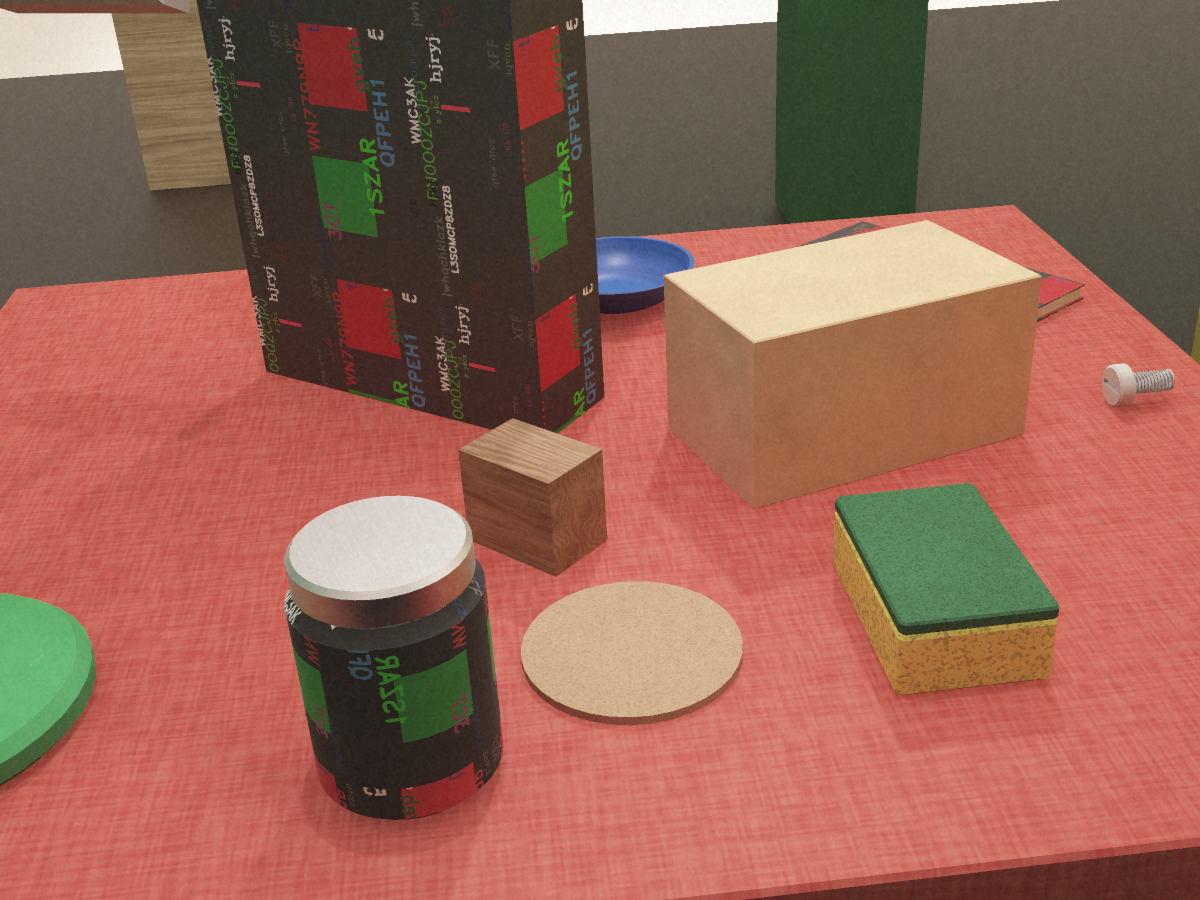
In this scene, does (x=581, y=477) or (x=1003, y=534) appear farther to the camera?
(x=581, y=477)

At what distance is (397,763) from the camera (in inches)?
18.22

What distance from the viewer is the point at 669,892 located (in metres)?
0.447

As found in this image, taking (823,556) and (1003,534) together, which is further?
(823,556)

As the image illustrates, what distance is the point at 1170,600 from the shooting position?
1.884 ft

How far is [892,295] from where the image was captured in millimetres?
650

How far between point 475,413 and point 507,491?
0.460 ft

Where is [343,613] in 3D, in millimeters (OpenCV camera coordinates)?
(-83, 53, 437)

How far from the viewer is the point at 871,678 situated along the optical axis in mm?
539

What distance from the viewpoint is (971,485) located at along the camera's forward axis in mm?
596

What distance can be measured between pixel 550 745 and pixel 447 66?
330mm

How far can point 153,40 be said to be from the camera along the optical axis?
3377 mm

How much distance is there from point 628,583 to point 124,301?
50.8 centimetres

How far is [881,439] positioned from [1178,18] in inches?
185.54

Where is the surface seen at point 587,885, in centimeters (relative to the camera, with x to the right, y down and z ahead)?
(-0.4, 14.6, 45.2)

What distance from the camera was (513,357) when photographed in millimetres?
709

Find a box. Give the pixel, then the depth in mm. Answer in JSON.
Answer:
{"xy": [848, 358], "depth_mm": 638}

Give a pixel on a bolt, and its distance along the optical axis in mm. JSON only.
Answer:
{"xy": [1132, 384], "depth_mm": 714}

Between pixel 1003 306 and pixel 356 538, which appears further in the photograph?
pixel 1003 306
